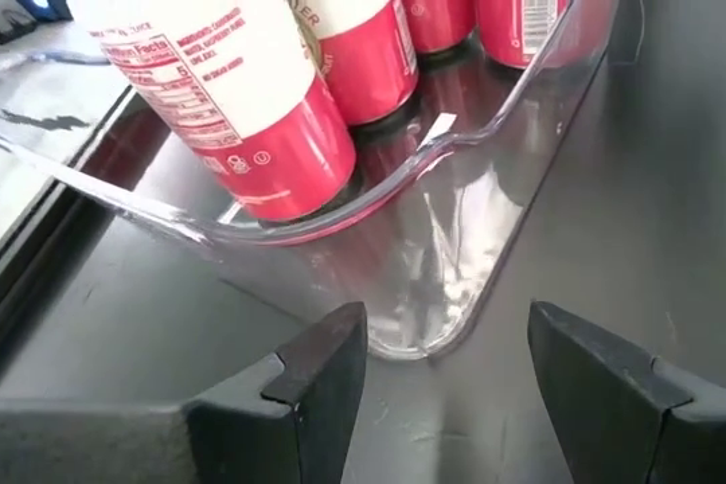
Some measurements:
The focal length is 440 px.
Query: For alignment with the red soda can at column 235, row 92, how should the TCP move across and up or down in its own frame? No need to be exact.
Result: left 8 centimeters and up 5 centimeters
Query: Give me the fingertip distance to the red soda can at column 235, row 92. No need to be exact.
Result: 12 centimeters
